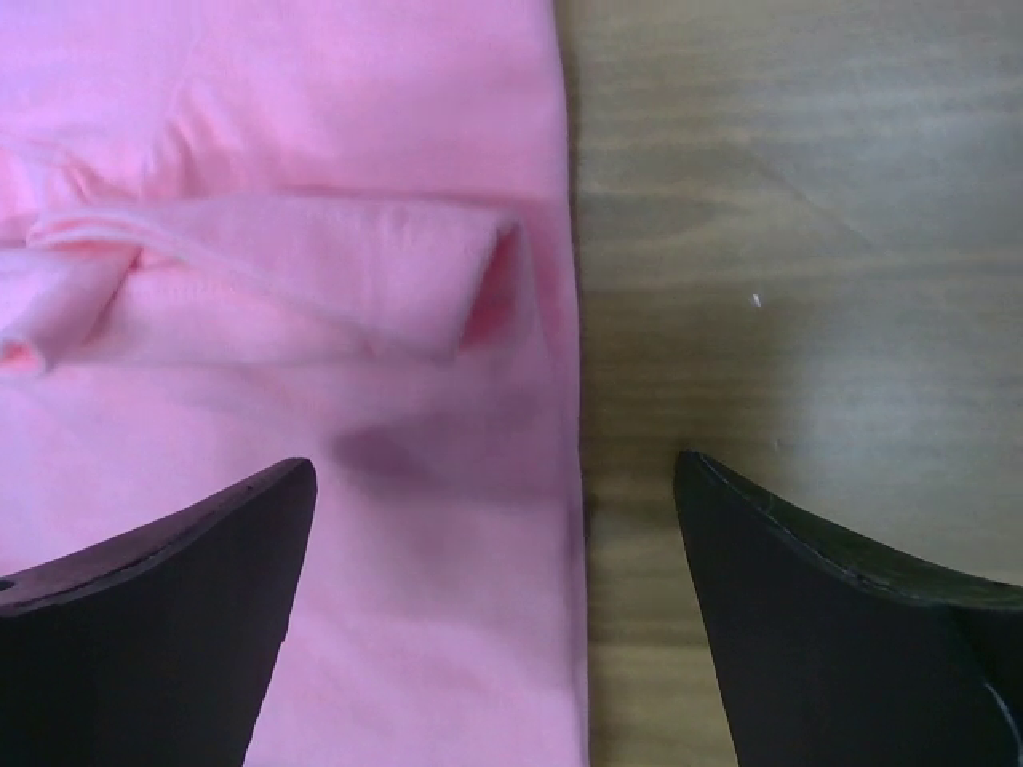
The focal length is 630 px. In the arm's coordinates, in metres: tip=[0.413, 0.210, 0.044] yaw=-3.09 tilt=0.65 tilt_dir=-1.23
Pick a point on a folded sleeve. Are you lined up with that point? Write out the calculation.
Folded sleeve: at (322, 280)
Spot straight below the gripper: (500, 458)
Gap right in the picture ≈ -0.033 m
Gap up in the picture ≈ 0.046 m
Picture right, in the arm's axes = (cos(yaw), sin(yaw)) = (cos(-3.09), sin(-3.09)) = (-0.999, -0.052)
Picture up, in the arm's axes = (-sin(yaw), cos(yaw)) = (0.052, -0.999)
Move = gap right × picture right + gap up × picture up = -0.033 × (-0.999, -0.052) + 0.046 × (0.052, -0.999) = (0.035, -0.044) m
New position = tip + move = (0.413, 0.210) + (0.035, -0.044) = (0.448, 0.166) m
Distance to move = √(0.035² + (-0.044)²) = 0.056 m
Lined up (within 0.02 m)? 0.056 ≥ 0.02, so no
